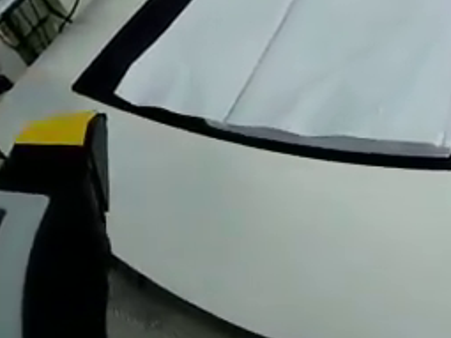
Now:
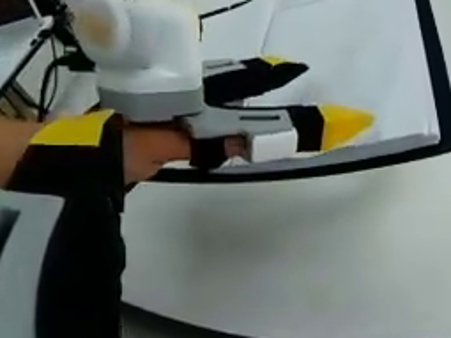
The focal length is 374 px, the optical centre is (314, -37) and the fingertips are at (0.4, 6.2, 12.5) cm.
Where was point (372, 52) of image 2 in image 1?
[404, 36]
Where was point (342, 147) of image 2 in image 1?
[345, 135]
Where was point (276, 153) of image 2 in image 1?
[279, 122]
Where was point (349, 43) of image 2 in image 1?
[383, 19]
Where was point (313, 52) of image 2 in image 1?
[344, 20]
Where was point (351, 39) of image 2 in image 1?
[386, 15]
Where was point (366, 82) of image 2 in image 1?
[390, 68]
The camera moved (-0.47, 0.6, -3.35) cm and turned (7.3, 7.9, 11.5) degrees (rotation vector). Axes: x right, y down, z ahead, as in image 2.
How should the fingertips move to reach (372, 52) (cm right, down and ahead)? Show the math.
Same point in image 1: (404, 36)
Lens distortion: small
Corrected for the turn = (404, 36) rotated by (-7.3, -7.9, -11.5) degrees = (370, 69)
Parallax in y = 69 − 52 = 17 px
Pixels from centre = 69 − (-37) = 106 px
Depth = (focal length × move down − pixels from centre × move ahead) / parallax = (374 × 0.6 − 106 × (-3.35)) / 17 = (224.4 − (-355.1)) / 17 = 579.5 / 17 = 34.1 cm
Right of the camera ≈ 5.5 cm
Down from the camera ≈ 8.3 cm
Offset = (right, down, depth) − fingertips = (5.5, 8.3, 34.1) − (0.4, 6.2, 12.5) = (5.1, 2.1, 21.6) cm
Is that point where the fingertips would close? no
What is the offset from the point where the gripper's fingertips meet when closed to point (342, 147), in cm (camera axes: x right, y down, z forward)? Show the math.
Same point in image 1: (345, 135)
Lens distortion: too large to triangulate
Estimated depth ≈ 26.4 cm
Right of the camera ≈ 2.2 cm
Down from the camera ≈ 14.2 cm
Offset = (right, down, depth) − fingertips = (2.2, 14.2, 26.4) − (0.4, 6.2, 12.5) = (1.8, 8.0, 13.9) cm
Is that point where the fingertips would close? no
